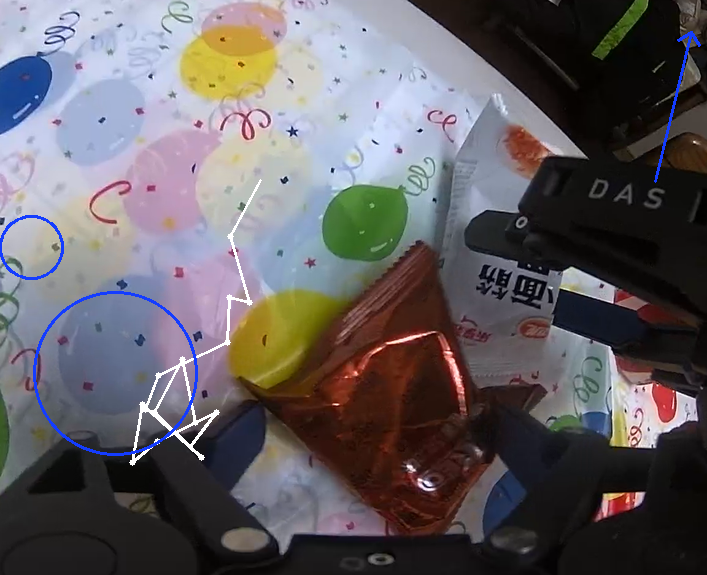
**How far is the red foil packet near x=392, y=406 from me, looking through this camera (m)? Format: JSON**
{"result_m": 0.145}

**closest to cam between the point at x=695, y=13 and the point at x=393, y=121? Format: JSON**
{"result": "point at x=393, y=121"}

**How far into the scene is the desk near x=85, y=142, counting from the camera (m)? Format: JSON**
{"result_m": 0.157}

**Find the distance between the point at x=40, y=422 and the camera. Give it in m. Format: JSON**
{"result_m": 0.127}

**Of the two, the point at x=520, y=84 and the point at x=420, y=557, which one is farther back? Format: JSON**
{"result": "point at x=520, y=84"}

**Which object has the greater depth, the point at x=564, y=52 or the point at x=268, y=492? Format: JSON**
{"result": "point at x=564, y=52"}

